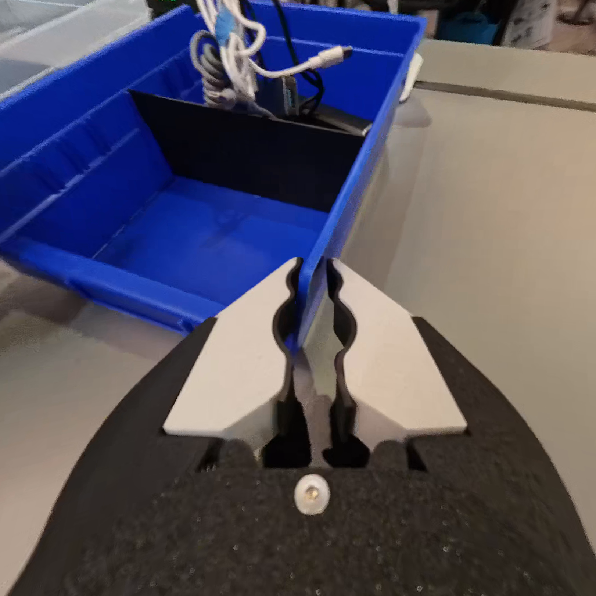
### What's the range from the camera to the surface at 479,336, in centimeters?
19.5 centimeters

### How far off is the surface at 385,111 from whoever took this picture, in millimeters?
172 millimeters

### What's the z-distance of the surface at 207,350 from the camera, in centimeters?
8.5 centimeters

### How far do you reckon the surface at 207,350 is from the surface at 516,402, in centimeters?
18.6 centimeters

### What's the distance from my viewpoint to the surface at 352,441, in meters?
0.167 meters

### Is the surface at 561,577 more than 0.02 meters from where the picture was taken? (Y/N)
Y

